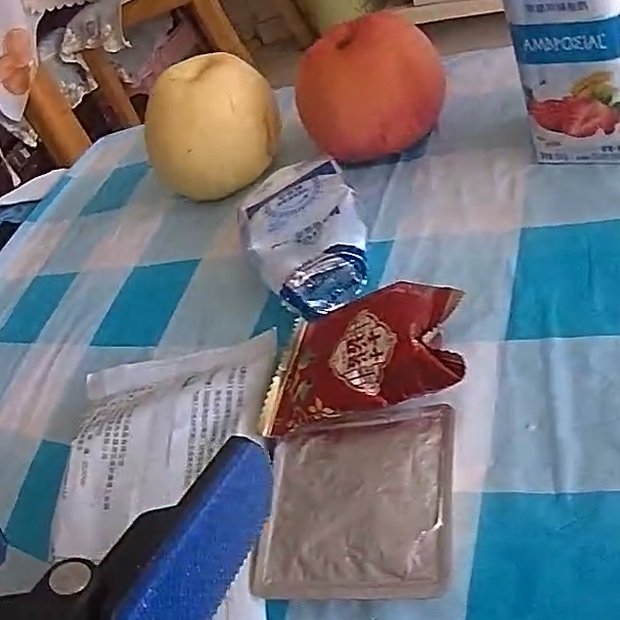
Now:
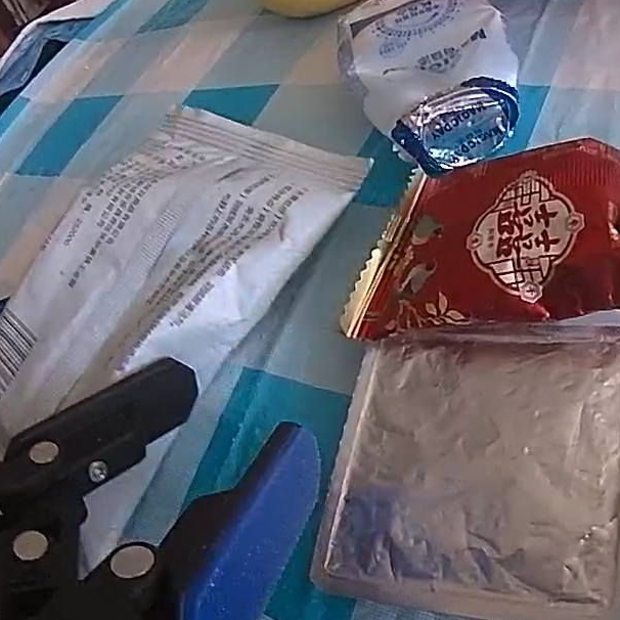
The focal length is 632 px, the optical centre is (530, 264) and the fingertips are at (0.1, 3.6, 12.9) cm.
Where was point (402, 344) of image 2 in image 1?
[299, 436]
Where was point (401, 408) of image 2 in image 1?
[301, 476]
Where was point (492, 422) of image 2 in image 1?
[358, 475]
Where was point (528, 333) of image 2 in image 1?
[375, 417]
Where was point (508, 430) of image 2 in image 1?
[368, 478]
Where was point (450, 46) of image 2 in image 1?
[317, 221]
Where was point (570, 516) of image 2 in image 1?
[408, 526]
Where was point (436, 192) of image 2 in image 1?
[313, 332]
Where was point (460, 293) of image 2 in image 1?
[329, 396]
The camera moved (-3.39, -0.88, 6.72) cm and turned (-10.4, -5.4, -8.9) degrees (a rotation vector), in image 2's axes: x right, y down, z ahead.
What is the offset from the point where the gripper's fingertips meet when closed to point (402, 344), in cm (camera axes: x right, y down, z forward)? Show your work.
In image 1: (299, 436)
Lens distortion: too large to triangulate
Depth ≈ 14.0 cm
Right of the camera = (x - centre x) * depth / focal length = (402 - 530) * 14.0 / 632 = -2.8 cm
Down from the camera = (y - centre y) * depth / focal length = (344 - 264) * 14.0 / 632 = 1.8 cm
Offset = (right, down, depth) - fingertips = (-2.8, 1.8, 14.0) - (0.1, 3.6, 12.9) = (-2.9, -1.8, 1.1) cm
Between the fingers? no
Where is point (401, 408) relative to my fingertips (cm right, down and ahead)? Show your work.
In image 1: (301, 476)
Lens distortion: too large to triangulate
Depth ≈ 13.0 cm
Right of the camera = (x - centre x) * depth / focal length = (401 - 530) * 13.0 / 632 = -2.7 cm
Down from the camera = (y - centre y) * depth / focal length = (408 - 264) * 13.0 / 632 = 3.0 cm
Offset = (right, down, depth) - fingertips = (-2.7, 3.0, 13.0) - (0.1, 3.6, 12.9) = (-2.8, -0.6, 0.1) cm
Between the fingers? maybe
